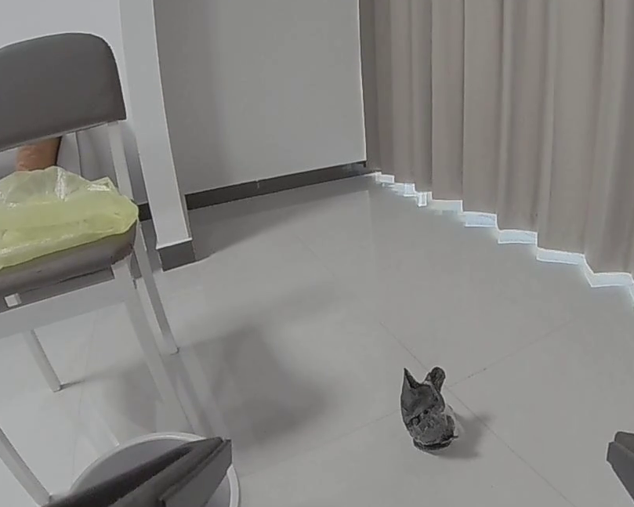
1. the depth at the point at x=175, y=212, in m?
1.560 m
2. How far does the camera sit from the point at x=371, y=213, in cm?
193.9 cm
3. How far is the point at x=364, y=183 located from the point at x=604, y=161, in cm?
155.2 cm
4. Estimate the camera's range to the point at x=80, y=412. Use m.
0.922 m
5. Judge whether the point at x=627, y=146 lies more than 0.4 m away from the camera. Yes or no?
yes
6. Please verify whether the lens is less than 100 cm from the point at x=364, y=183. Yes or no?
no
